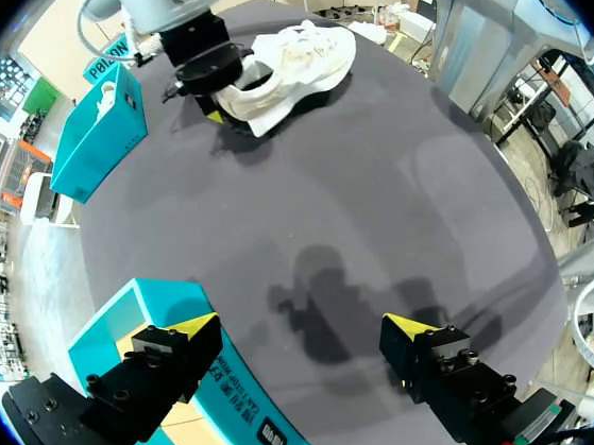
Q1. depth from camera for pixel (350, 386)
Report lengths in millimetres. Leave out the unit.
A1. 262

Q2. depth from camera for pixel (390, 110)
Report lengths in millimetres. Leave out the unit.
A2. 372

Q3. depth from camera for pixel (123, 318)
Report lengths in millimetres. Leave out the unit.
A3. 243

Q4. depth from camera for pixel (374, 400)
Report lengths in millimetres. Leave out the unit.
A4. 248

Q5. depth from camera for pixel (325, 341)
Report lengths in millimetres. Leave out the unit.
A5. 286

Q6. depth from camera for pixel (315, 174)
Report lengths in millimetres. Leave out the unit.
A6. 355

